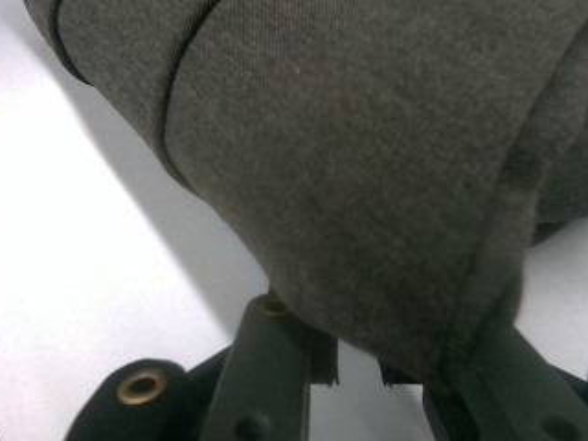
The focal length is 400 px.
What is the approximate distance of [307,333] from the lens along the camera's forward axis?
0.07m

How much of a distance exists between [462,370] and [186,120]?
0.06 meters

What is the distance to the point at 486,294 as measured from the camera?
0.05m

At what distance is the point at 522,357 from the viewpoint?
0.198ft

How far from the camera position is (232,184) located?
71 mm

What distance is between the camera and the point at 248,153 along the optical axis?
68mm

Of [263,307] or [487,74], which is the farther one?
[263,307]

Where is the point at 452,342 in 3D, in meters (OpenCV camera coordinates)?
(0.023, 0.017, 0.056)

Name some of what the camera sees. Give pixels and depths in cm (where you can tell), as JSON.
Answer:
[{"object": "garment", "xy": [359, 166], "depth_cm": 5.8}, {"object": "sheet", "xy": [56, 228]}]

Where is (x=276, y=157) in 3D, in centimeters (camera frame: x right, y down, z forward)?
(-0.3, -1.0, 6.5)

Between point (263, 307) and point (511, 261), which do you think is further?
point (263, 307)

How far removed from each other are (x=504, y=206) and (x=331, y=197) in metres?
0.02

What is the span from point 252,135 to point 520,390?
0.06 m

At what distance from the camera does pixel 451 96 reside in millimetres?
53

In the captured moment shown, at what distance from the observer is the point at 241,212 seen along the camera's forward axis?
72 millimetres

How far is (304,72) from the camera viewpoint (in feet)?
0.20
